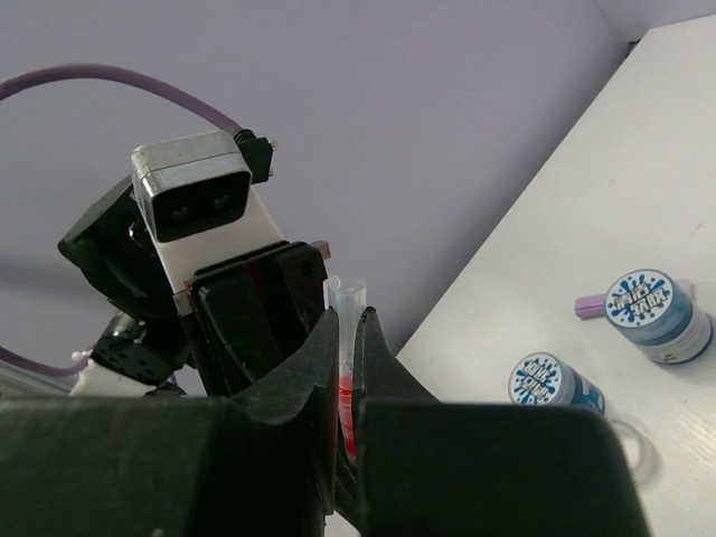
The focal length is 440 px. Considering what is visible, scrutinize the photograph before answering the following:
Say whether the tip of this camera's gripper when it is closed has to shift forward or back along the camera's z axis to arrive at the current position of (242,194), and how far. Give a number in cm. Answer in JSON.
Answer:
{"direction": "forward", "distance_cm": 4.3}

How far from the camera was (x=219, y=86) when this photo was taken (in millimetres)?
616

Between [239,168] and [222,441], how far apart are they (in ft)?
0.51

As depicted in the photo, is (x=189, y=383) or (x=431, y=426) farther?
(x=189, y=383)

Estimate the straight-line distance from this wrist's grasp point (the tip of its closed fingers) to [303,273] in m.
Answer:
0.06

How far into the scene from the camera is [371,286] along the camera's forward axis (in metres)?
0.77

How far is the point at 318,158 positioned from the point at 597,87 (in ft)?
1.71

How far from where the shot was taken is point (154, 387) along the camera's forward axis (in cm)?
33.3

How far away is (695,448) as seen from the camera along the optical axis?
0.36 m

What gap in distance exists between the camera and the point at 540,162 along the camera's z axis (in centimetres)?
79.0

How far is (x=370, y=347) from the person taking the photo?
0.11 metres

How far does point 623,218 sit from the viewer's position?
21.37 inches

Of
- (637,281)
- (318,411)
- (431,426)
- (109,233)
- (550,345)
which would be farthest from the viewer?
(550,345)

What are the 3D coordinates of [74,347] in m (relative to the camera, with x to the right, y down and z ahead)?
(-0.448, 0.125, 0.663)

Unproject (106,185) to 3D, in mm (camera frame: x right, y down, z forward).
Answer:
(-366, -112, 611)

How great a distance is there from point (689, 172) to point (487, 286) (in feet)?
0.97

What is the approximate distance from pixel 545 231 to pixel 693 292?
23.7 cm

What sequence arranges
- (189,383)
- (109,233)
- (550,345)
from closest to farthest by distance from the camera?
(109,233), (550,345), (189,383)

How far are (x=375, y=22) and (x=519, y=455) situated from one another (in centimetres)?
72.1

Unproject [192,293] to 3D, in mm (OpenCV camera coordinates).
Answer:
(-76, 12, 190)

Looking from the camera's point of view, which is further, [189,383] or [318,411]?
[189,383]

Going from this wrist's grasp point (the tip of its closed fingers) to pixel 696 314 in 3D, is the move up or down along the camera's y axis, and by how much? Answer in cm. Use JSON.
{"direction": "down", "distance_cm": 2.4}

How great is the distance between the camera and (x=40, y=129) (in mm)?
571

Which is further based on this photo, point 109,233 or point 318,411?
point 109,233

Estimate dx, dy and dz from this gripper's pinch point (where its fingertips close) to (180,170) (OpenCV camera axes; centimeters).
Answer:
(-6.6, -5.5, 1.8)

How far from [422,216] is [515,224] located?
0.504 feet

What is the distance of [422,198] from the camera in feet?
2.46
